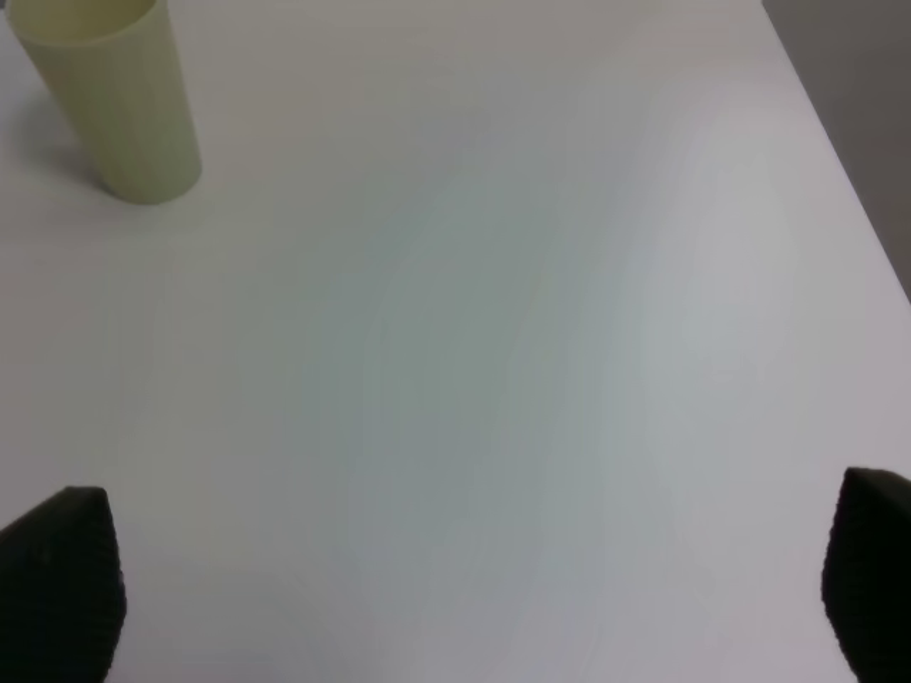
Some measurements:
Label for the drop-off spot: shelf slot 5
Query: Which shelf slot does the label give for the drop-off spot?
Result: Shelf slot 5
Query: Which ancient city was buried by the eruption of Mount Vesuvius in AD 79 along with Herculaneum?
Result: Pompeii
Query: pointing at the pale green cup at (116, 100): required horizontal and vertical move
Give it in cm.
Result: Shift it 13.4 cm left and 2.7 cm up.
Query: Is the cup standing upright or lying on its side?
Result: The cup is standing upright.
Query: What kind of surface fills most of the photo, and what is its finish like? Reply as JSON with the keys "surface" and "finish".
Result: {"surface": "pale tabletop", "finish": "smooth"}
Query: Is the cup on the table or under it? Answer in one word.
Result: On
